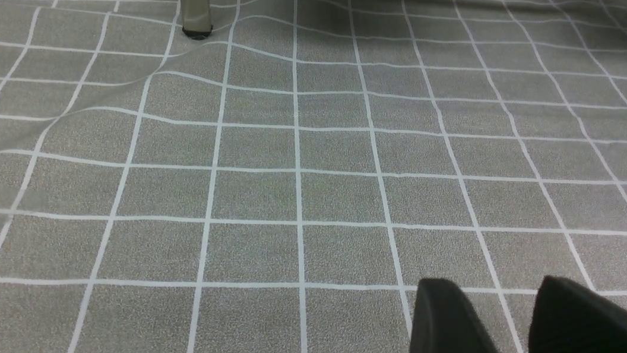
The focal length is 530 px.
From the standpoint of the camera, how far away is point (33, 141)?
0.300 meters

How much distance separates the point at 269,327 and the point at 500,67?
28.7 cm

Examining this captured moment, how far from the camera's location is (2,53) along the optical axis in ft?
1.241

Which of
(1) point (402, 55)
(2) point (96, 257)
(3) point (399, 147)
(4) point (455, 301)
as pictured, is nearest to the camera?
(4) point (455, 301)

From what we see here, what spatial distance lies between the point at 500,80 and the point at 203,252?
262 mm

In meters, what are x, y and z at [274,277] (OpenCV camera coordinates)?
(-0.018, 0.047, 0.249)

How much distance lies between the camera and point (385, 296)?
24.9cm

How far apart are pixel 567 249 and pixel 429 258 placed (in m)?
0.075

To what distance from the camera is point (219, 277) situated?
246 millimetres

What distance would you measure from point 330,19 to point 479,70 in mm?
127

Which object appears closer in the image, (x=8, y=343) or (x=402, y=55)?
(x=8, y=343)

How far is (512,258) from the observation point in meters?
0.275

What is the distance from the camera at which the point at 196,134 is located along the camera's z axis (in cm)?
32.1

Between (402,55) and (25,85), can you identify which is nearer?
(25,85)

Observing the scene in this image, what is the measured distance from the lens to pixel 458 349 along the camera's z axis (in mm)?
87

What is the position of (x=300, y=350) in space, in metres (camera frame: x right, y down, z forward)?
(-0.005, 0.073, 0.223)

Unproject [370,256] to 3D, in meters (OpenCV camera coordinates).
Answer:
(0.028, 0.040, 0.265)

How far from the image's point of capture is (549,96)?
392mm

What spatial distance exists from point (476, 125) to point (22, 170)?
0.275m

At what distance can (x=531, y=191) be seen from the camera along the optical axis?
1.033 ft

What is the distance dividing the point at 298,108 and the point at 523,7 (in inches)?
10.72

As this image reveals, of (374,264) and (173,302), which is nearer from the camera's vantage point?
(173,302)

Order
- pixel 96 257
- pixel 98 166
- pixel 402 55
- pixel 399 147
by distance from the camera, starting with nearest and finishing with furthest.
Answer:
1. pixel 96 257
2. pixel 98 166
3. pixel 399 147
4. pixel 402 55
